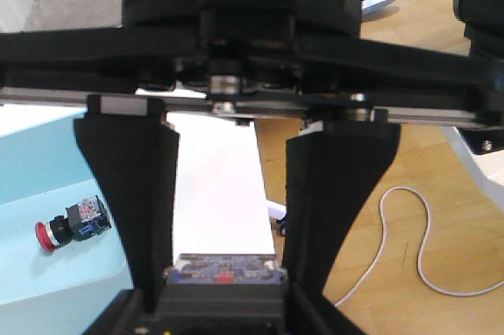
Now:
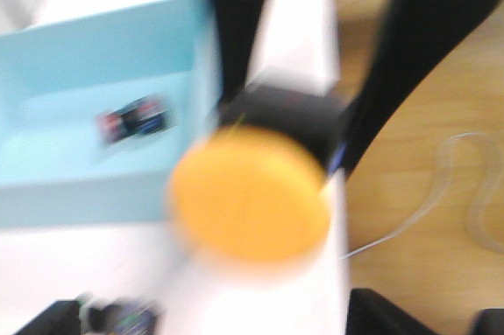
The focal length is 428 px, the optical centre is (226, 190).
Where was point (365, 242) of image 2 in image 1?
hidden
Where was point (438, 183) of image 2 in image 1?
[380, 238]
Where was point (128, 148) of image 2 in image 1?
[70, 254]
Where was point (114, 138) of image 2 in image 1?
[55, 246]
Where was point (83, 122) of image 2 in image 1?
[21, 234]
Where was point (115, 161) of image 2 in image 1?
[57, 269]
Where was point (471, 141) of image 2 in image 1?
[400, 195]
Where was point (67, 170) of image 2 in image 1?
[7, 286]
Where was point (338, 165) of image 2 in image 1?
moved
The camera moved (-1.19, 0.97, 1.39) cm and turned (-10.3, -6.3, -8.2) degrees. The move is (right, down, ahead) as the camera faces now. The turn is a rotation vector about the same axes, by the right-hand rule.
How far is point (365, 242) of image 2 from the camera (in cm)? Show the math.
Match in image 1: hidden, so can't triangulate
Depth: about 114.2 cm
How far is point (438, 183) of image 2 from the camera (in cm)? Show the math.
Match in image 1: (380, 238)
Lens distortion: small
Corrected for the turn = (380, 238) rotated by (10.3, 6.3, 8.2) degrees = (431, 187)
Parallax in x = 431 - 438 = -7 px, too small to triangulate
Depth: about 117.3 cm
